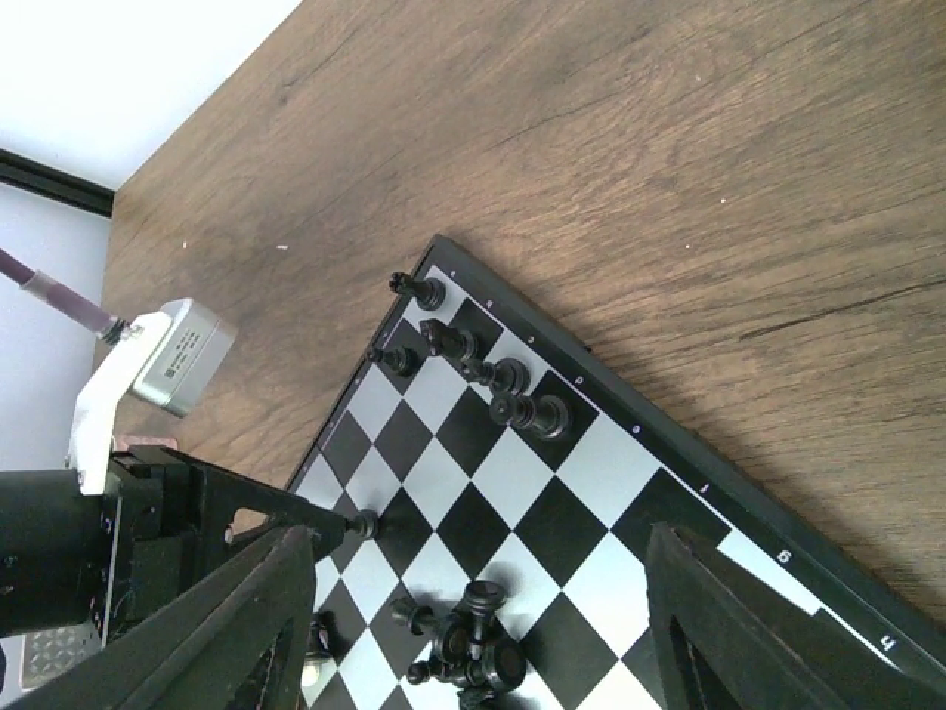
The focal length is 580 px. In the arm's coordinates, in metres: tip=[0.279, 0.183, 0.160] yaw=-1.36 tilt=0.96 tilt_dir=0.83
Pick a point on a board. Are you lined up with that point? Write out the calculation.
Board: at (478, 499)
Spot straight below the gripper: (743, 544)
Gap right in the image ≈ -0.107 m
Gap up in the image ≈ 0.018 m
Image right, in the arm's axes = (cos(yaw), sin(yaw)) = (cos(-1.36), sin(-1.36)) = (0.209, -0.978)
Image up, in the arm's axes = (-sin(yaw), cos(yaw)) = (0.978, 0.209)
Move = gap right × image right + gap up × image up = -0.107 × (0.209, -0.978) + 0.018 × (0.978, 0.209) = (-0.005, 0.108) m
New position = tip + move = (0.279, 0.183) + (-0.005, 0.108) = (0.274, 0.291) m
Distance to move = √((-0.005)² + 0.108²) = 0.108 m
Lined up (within 0.02 m)? 0.108 ≥ 0.02, so no
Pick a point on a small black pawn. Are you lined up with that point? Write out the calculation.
Small black pawn: at (429, 292)
Spot straight below the gripper: (743, 544)
Gap right in the image ≈ -0.128 m
Gap up in the image ≈ 0.119 m
Image right, in the arm's axes = (cos(yaw), sin(yaw)) = (cos(-1.36), sin(-1.36)) = (0.209, -0.978)
Image up, in the arm's axes = (-sin(yaw), cos(yaw)) = (0.978, 0.209)
Move = gap right × image right + gap up × image up = -0.128 × (0.209, -0.978) + 0.119 × (0.978, 0.209) = (0.090, 0.150) m
New position = tip + move = (0.279, 0.183) + (0.090, 0.150) = (0.369, 0.333) m
Distance to move = √(0.090² + 0.150²) = 0.175 m
Lined up (within 0.02 m)? 0.175 ≥ 0.02, so no
